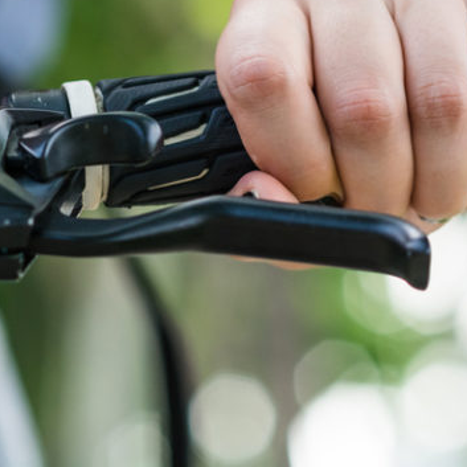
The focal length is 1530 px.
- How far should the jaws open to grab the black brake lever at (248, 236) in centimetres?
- My estimate is 1.3 cm.
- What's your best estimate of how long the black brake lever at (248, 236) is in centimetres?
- Somewhere around 8.8 cm.
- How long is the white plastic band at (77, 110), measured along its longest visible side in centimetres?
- Around 3.5 cm, longest side.
